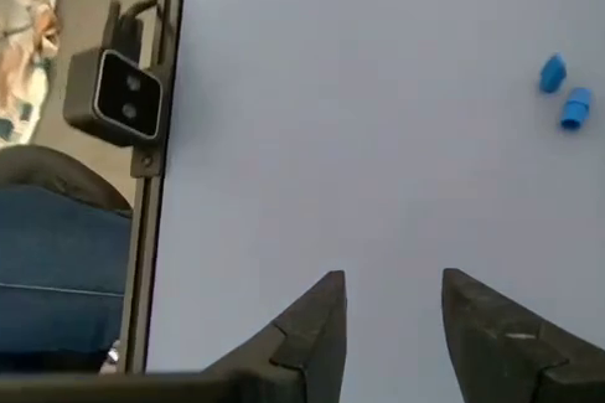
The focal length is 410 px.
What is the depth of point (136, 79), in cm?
24.6
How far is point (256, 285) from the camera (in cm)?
23.7
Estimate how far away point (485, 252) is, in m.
0.204
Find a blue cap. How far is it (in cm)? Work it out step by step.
Pixel: (577, 106)
Edges: (570, 129), (582, 89)
Span in the image = √((582 − 570)² + (129 − 89)²) = 42 px
True span ≈ 2.1 cm
Depth = focal length × true span / span in the image = 410 × 2.1 / 42 = 20.5 cm
